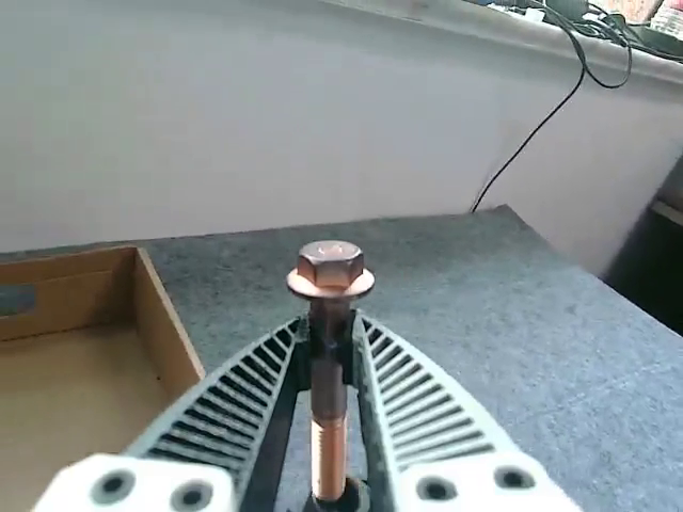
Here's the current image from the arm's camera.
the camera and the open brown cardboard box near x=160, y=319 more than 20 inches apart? no
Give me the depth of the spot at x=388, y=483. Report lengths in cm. It's roughly 7.6 centimeters from the lens.
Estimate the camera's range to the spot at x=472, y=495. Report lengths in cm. 7.1 centimeters from the camera.
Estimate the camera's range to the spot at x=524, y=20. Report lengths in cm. Somewhere near 50.2 centimeters.
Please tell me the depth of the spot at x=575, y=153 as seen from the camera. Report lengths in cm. The spot at x=575, y=153 sits about 73.0 centimeters away.
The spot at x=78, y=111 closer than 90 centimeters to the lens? yes
